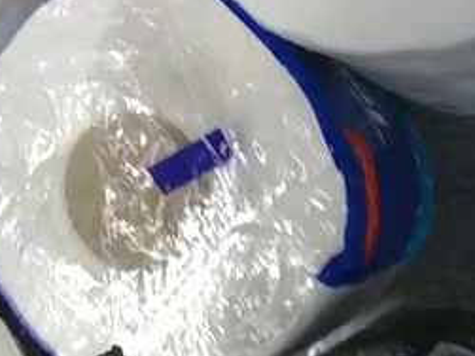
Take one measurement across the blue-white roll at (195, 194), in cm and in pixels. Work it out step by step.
Real span ≈ 10.0 cm
Edge pixels: (51, 2), (299, 334)
Apparent span = √((299 - 51)² + (334 - 2)²) = 414 px
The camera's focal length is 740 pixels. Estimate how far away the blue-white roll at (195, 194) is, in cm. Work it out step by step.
Distance from the camera = focal length · real span / apparent span = 740 · 10.0 / 414 = 17.9 cm
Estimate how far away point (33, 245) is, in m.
0.188
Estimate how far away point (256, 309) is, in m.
0.171
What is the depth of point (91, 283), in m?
0.184
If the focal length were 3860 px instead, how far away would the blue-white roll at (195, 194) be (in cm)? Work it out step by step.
Distance from the camera = focal length · real span / apparent span = 3860 · 10.0 / 414 = 93.2 cm
